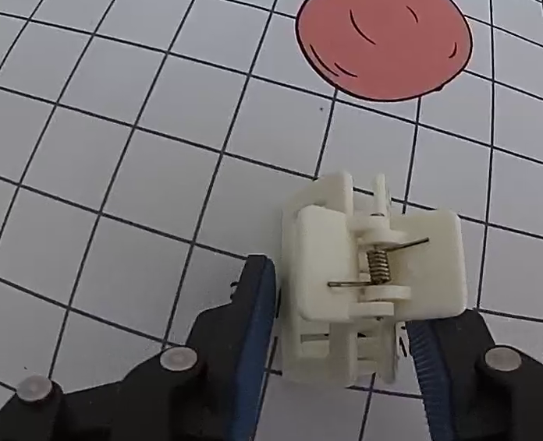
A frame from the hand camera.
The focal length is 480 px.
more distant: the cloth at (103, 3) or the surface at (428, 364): cloth at (103, 3)
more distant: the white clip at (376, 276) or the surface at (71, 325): surface at (71, 325)
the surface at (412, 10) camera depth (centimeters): 16
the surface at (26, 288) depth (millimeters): 124
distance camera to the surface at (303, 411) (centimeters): 12
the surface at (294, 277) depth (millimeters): 92
